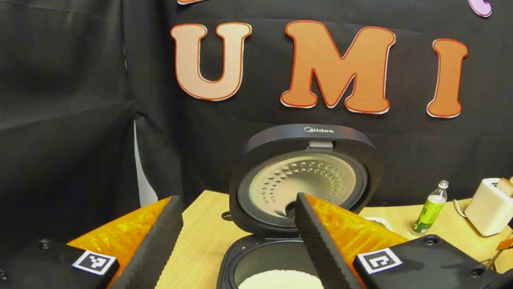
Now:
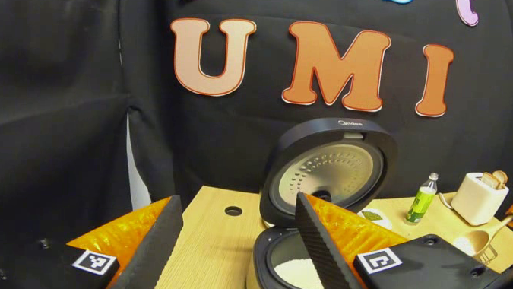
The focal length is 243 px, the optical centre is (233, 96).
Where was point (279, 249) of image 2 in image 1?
[245, 262]
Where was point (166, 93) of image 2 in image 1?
[172, 98]
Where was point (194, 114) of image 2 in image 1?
[197, 119]
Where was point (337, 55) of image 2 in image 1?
[337, 55]
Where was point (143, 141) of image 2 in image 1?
[150, 145]
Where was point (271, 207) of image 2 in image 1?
[244, 215]
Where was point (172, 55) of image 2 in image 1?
[174, 61]
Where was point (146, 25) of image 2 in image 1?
[149, 32]
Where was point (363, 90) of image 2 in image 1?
[367, 91]
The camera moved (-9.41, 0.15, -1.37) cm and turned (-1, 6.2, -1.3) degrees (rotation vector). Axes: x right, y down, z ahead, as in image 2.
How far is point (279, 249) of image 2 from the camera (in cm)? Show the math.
In image 1: (245, 262)
Lens distortion: too large to triangulate
Depth ≈ 33.9 cm
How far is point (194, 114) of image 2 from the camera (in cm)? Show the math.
In image 1: (197, 119)
Lens distortion: small
Without the rotation = (197, 119) rotated by (1, -6.2, 1.3) degrees = (169, 114)
Shift in x = 169 − 194 = -25 px
Pixels from centre = 169 − 233 = -64 px
Depth = (focal length × move right − pixels from centre × move ahead) / shift = (243 × (-9.41) − (-64) × (-1.37)) / (-25) = (-2286.63 − 87.68) / (-25) = -2374.31 / (-25) = 95.0 cm
